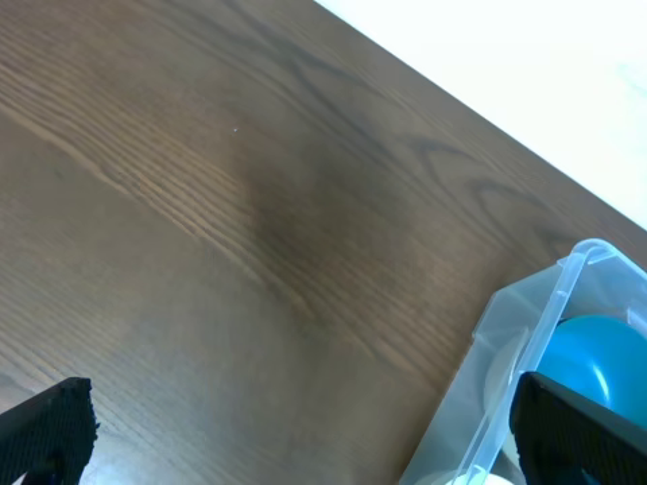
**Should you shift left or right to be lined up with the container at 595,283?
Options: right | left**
right

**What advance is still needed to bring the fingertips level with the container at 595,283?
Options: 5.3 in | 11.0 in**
11.0 in

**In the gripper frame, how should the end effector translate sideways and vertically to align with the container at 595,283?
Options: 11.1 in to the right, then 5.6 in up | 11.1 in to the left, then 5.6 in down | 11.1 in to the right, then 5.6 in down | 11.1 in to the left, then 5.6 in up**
11.1 in to the right, then 5.6 in down

